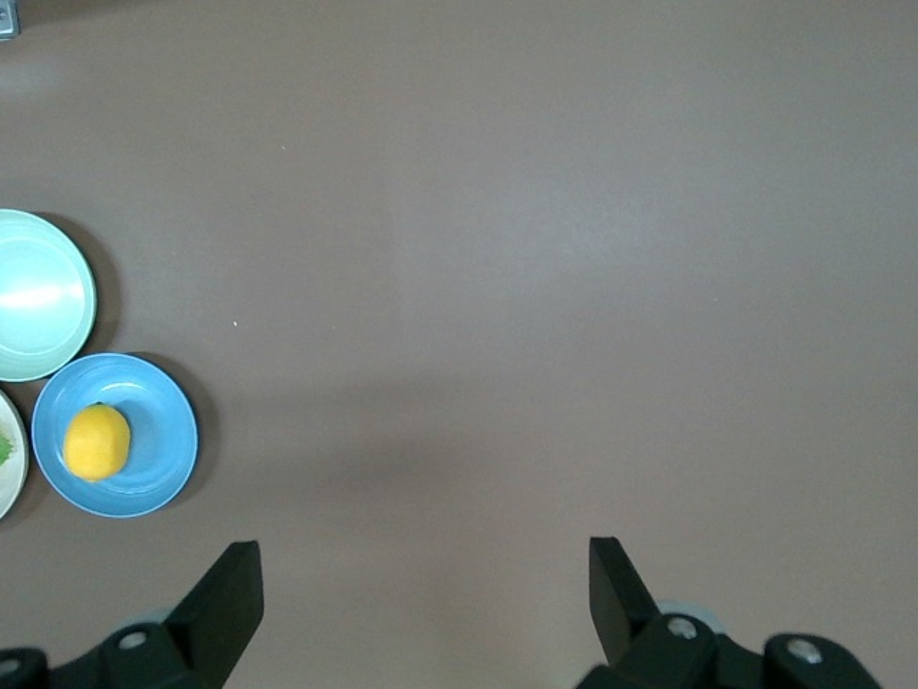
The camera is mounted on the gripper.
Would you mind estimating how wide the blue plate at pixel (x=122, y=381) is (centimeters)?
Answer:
19.8
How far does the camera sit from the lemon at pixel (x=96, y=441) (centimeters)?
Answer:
61.0
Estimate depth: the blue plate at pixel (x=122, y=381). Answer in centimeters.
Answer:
65.4
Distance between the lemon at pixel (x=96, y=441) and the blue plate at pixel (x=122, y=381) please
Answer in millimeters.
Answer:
78
